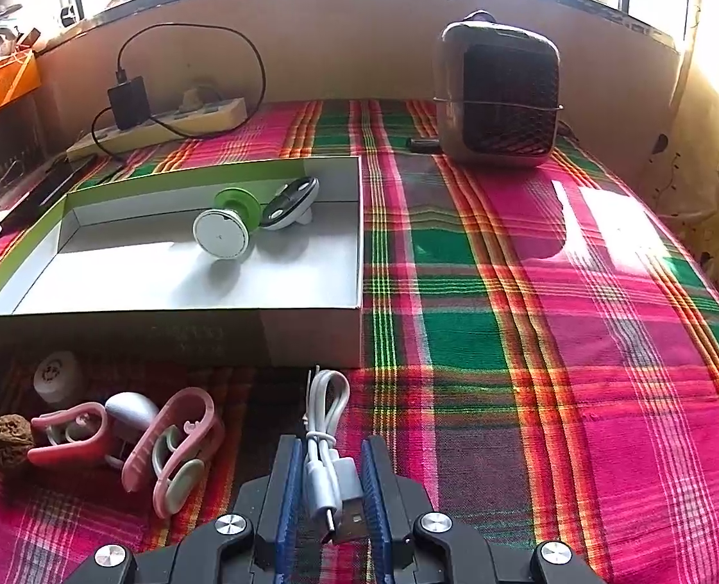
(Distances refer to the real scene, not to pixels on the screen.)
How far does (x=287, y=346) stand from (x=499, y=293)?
4.60 inches

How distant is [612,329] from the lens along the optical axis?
0.188 m

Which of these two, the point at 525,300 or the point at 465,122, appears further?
the point at 465,122

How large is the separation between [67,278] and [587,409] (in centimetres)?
32.3

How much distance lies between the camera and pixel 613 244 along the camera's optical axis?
0.255 meters

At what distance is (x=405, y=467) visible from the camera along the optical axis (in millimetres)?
134

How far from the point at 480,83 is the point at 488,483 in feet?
0.959

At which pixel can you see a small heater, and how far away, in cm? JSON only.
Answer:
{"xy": [500, 95], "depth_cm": 28.8}

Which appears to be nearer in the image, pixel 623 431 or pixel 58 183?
pixel 623 431

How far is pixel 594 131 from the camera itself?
1.712 feet

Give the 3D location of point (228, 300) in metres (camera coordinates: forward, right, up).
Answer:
(0.200, -0.069, -0.004)

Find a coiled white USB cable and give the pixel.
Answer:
[325,452]

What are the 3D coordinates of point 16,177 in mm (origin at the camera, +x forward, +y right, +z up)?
(444, -545, 216)

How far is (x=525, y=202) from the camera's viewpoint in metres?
0.292

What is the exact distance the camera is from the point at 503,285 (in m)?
0.210

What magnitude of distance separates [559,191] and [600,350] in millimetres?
193

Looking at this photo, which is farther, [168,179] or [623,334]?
[168,179]

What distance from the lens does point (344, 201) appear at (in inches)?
10.72

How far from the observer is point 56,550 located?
9.5cm
